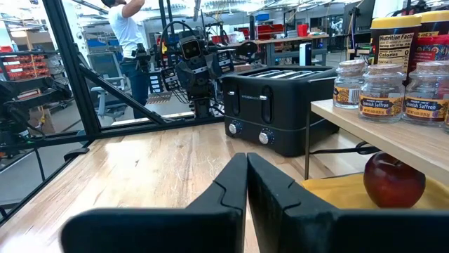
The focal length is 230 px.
From one end to the other, the tan-lidded jar at (382, 90) is roughly 6.0 cm.
The camera sees the tan-lidded jar at (382, 90) at a depth of 23.9 cm.
